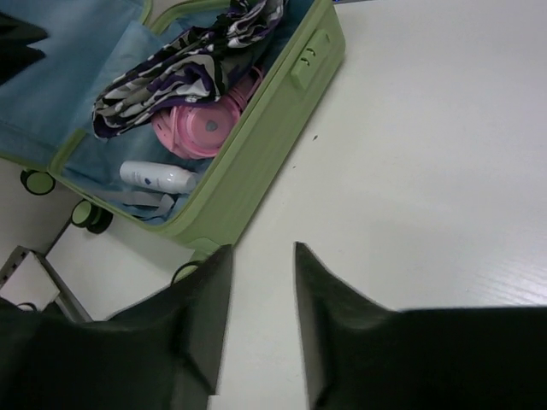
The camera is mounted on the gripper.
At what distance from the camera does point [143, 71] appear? The depth is 18.7 in.
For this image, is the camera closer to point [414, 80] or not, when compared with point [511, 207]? no
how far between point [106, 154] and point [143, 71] Approximately 10.1 in.
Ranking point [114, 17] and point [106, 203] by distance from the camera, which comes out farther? That would be point [114, 17].
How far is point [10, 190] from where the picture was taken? About 27.8 in.
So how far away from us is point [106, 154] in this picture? Close to 26.2 in.
